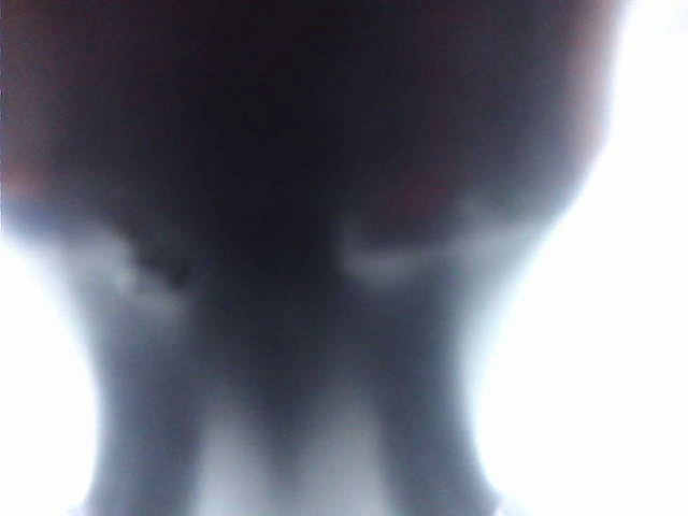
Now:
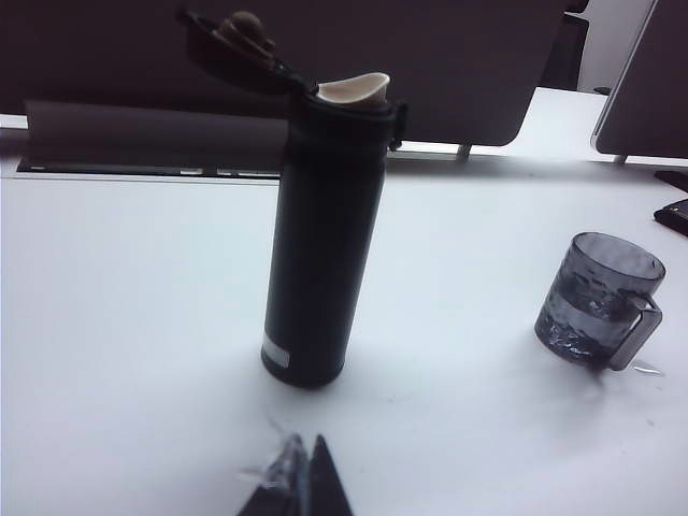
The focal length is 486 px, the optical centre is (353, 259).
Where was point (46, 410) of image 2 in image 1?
out of view
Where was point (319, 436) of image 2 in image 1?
out of view
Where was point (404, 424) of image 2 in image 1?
out of view
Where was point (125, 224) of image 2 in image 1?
out of view
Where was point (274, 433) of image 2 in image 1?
out of view
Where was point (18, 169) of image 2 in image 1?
out of view
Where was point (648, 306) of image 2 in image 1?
out of view
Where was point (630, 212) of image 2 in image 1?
out of view
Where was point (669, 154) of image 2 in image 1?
out of view
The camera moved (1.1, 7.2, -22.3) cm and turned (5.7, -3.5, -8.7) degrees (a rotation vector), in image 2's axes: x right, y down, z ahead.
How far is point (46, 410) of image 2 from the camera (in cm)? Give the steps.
In image 1: out of view, so can't triangulate
Depth by eye ~ 29.9 cm
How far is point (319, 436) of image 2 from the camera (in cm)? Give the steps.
In image 1: out of view, so can't triangulate
Depth by eye ~ 31.8 cm
